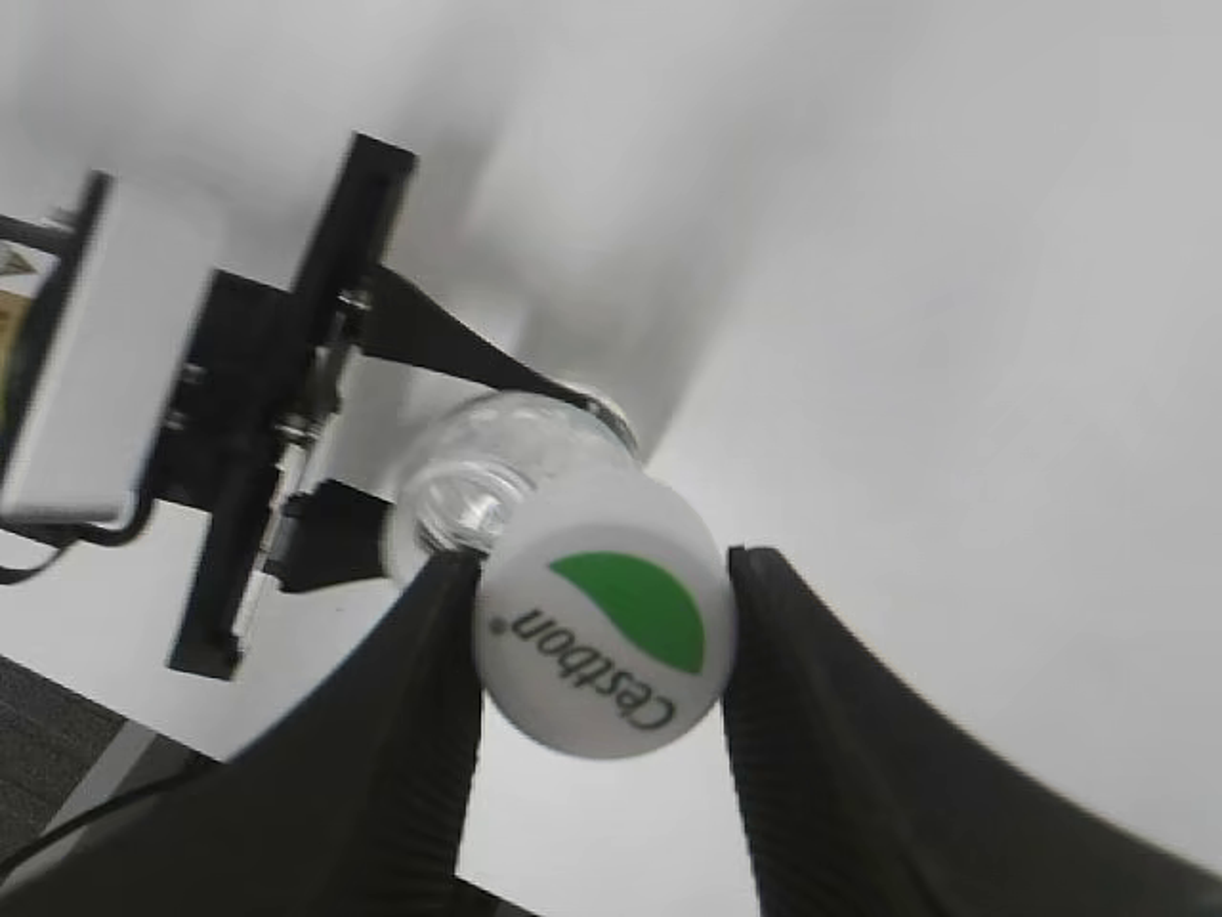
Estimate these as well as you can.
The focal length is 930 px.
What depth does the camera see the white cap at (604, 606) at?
0.108 metres
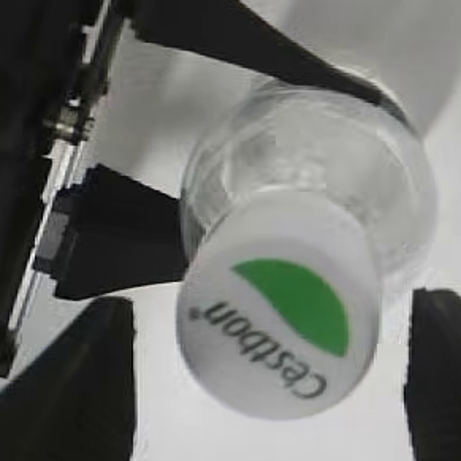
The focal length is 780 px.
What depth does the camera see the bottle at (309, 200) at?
0.117 metres
